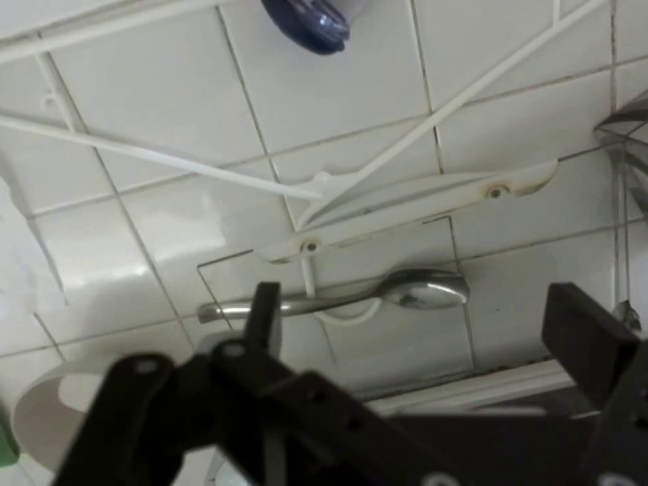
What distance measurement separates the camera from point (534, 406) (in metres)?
0.352

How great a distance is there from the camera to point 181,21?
29.8 centimetres

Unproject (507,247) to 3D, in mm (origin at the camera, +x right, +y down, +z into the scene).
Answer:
(136, 3, 368)

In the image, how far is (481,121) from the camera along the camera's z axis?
0.323 meters

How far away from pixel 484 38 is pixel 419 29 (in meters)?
0.040

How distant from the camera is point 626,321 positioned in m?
0.388

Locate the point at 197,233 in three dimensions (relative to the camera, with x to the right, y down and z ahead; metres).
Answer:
(-0.093, -0.007, 0.365)

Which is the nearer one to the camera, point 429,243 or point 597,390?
point 597,390

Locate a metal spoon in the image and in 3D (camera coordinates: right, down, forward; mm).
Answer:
(420, 289), at (69, 34, 355)

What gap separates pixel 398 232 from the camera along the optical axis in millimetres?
362

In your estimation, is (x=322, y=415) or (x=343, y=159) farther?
(x=343, y=159)

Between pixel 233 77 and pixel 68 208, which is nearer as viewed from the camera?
pixel 233 77

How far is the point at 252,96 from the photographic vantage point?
0.318 metres

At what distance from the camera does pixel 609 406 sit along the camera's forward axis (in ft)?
0.292

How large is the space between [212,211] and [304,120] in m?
0.094

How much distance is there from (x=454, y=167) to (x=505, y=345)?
0.167 meters

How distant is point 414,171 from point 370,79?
6.9 cm

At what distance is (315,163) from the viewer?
338 mm
